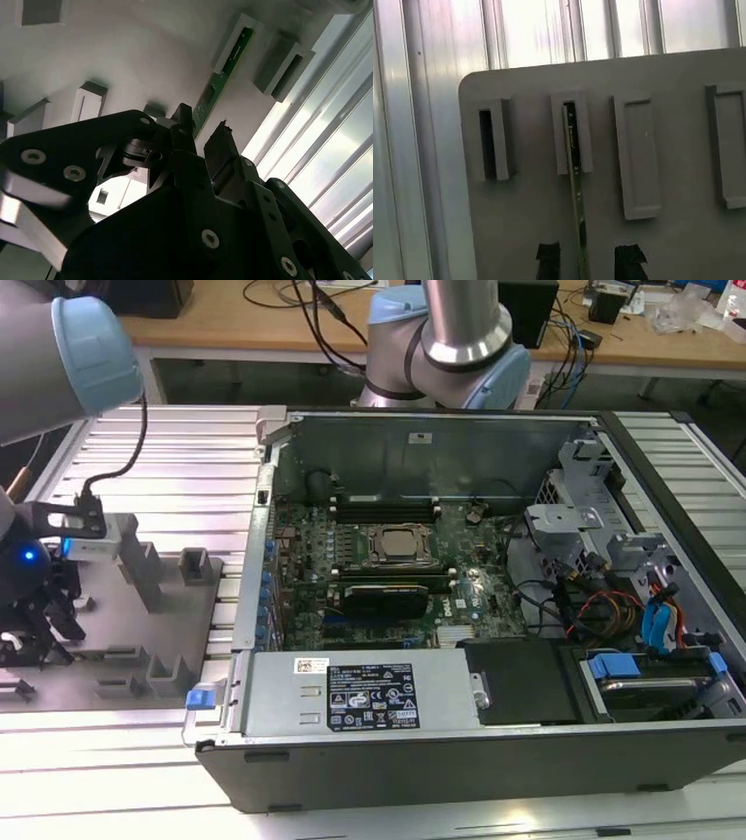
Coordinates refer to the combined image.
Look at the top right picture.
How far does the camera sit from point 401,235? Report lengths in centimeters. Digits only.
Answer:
19.9
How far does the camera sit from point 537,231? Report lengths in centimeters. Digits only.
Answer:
19.0
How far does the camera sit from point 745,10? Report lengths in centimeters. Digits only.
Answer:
18.9
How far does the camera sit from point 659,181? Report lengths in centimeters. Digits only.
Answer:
18.8
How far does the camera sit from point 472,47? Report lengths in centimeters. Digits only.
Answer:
19.1
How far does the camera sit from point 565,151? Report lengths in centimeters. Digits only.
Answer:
16.9
